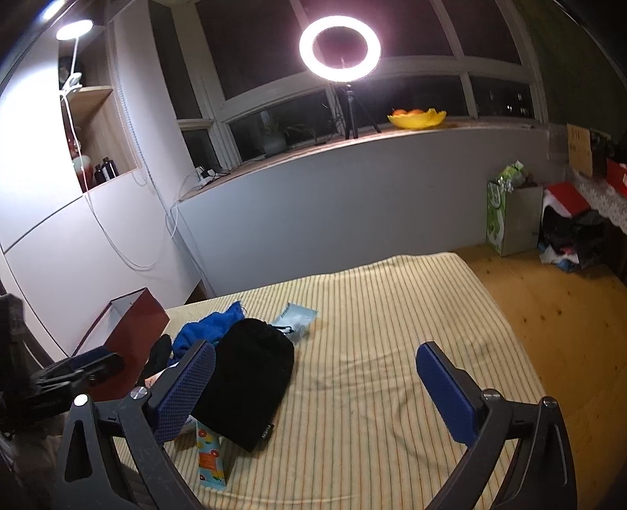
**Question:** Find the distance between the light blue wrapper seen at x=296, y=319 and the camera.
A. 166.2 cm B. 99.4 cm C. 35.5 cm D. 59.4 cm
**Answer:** C. 35.5 cm

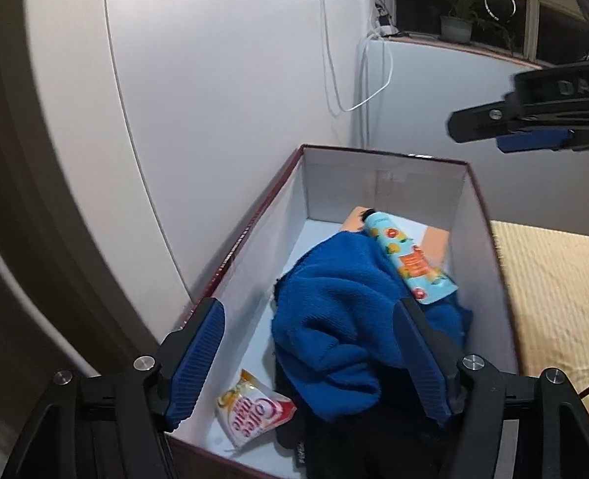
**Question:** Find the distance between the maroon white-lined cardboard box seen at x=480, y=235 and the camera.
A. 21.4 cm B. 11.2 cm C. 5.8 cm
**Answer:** A. 21.4 cm

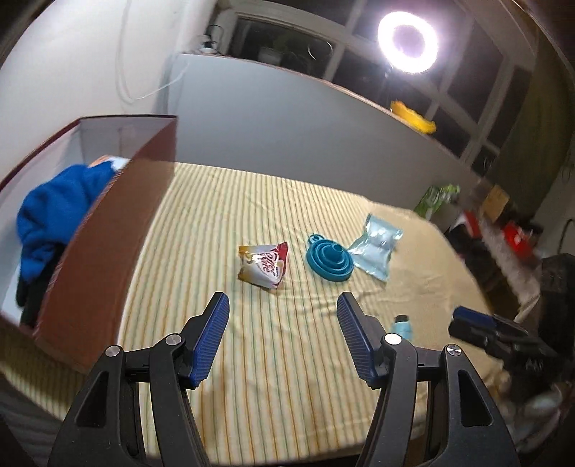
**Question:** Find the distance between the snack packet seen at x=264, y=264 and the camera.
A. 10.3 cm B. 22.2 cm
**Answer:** B. 22.2 cm

